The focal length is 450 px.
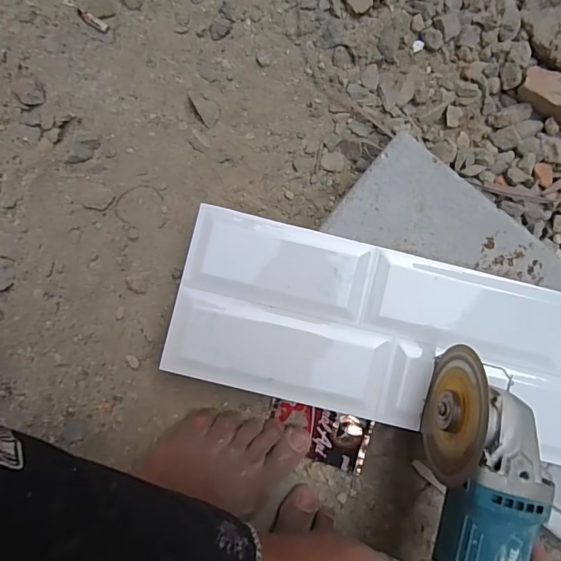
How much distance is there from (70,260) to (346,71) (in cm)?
34.4

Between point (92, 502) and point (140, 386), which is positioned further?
point (140, 386)

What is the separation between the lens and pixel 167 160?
44.7cm

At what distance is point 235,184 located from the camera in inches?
18.01

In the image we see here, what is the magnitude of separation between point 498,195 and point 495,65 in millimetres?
151

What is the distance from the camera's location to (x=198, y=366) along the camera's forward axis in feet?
1.335

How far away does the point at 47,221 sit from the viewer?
1.416 feet

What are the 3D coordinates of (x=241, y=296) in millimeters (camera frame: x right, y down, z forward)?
(-33, 11, 400)

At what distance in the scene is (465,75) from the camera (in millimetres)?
467

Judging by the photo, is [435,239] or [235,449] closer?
[435,239]

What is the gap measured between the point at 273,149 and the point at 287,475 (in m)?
0.334

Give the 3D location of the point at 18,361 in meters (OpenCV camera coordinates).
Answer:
(-0.245, 0.071, 0.452)

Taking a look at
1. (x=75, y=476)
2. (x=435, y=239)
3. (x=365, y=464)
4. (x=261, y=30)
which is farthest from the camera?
(x=365, y=464)

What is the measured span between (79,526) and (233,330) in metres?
0.183

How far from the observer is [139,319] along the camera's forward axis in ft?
1.533

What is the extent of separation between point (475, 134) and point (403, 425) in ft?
1.031

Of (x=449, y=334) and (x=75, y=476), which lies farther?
(x=449, y=334)

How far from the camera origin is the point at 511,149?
1.511 feet

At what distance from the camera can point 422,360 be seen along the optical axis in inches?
15.93

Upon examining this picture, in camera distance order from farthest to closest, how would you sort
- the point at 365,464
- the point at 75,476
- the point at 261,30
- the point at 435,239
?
1. the point at 365,464
2. the point at 261,30
3. the point at 435,239
4. the point at 75,476

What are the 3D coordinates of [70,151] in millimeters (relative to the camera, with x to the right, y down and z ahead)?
(-197, -125, 420)

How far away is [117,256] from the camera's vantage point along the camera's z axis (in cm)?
45.3

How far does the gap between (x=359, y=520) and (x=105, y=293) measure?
1.139 ft
